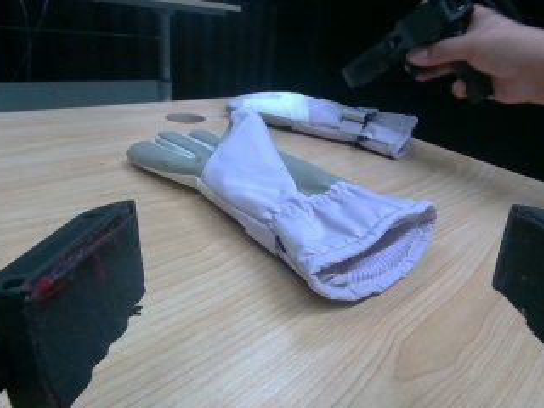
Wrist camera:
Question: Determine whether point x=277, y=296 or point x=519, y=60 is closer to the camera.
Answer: Point x=277, y=296, by the look of it.

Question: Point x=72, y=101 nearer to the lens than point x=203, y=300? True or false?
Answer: false

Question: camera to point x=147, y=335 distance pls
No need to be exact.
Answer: 17 cm or so.

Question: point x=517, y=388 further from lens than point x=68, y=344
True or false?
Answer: true

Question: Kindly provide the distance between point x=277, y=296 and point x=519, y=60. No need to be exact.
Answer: Somewhere around 31 cm.

